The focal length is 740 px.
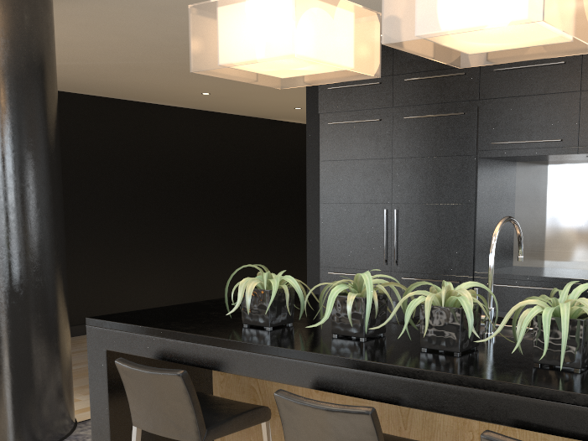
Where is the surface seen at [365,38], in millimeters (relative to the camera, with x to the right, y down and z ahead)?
(285, -715, 3029)

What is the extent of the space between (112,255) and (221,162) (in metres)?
2.17

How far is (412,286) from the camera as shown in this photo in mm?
2390

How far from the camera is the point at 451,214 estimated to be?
542cm

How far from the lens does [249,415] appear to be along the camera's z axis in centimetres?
278

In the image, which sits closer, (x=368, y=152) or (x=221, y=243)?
(x=368, y=152)

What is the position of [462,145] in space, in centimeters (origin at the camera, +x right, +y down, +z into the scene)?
(121, -54, 535)

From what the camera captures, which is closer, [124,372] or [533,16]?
[533,16]

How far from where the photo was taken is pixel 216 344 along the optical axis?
2.57 metres

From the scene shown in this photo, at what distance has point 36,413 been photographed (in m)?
3.92

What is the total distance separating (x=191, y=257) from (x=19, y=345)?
6.10 meters

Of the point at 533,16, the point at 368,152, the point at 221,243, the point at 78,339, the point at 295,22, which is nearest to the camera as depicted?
the point at 533,16

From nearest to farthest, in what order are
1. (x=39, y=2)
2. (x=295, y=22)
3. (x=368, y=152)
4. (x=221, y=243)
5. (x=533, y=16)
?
1. (x=533, y=16)
2. (x=295, y=22)
3. (x=39, y=2)
4. (x=368, y=152)
5. (x=221, y=243)

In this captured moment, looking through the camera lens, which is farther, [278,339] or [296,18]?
[296,18]

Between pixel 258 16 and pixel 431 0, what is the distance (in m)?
0.72

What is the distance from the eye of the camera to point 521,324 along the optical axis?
208cm

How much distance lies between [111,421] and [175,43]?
3.65m

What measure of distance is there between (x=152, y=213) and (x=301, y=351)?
737cm

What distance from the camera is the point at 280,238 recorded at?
446 inches

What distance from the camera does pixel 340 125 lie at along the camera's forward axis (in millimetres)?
6044

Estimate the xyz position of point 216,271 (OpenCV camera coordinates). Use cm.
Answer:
(-106, 71, 1031)

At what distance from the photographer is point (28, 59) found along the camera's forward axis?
3.95 metres

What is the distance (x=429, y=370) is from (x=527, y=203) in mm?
4035
